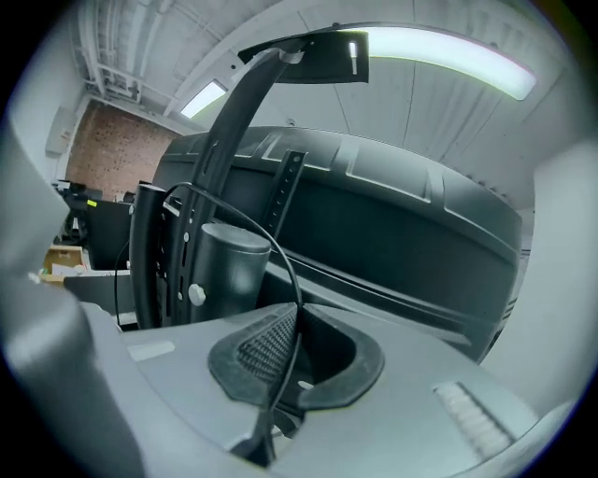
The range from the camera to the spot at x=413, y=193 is 16.3 cm.
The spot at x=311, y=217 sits 18.6 cm from the camera.
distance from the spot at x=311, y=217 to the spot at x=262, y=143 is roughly 19.9 cm
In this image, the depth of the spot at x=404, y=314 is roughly 10.0 cm.
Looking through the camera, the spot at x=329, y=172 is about 19.6 cm away.
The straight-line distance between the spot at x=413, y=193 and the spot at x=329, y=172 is 12.7 cm.
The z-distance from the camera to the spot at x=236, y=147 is 13.1 cm.
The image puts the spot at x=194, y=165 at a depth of 14.5 cm.
